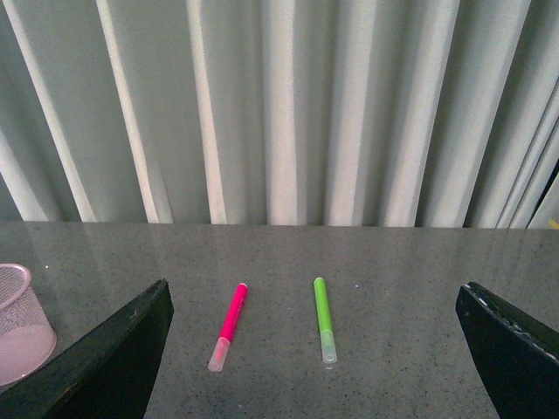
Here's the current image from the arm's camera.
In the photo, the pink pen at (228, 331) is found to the left of the gripper.
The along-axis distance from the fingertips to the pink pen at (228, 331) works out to 9 in.
